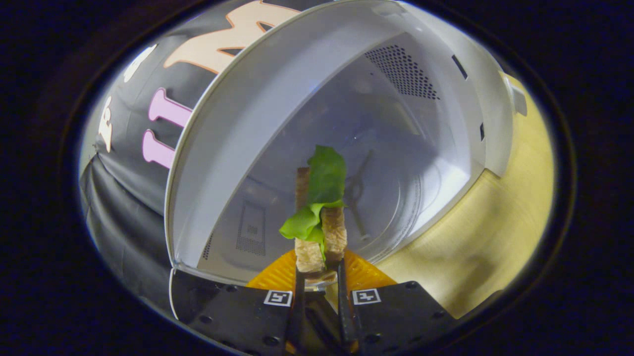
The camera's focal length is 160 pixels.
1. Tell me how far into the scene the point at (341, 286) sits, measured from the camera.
~75 mm.
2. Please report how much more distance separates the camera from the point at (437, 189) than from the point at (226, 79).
~113 mm.
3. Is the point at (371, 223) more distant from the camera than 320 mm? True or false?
False.
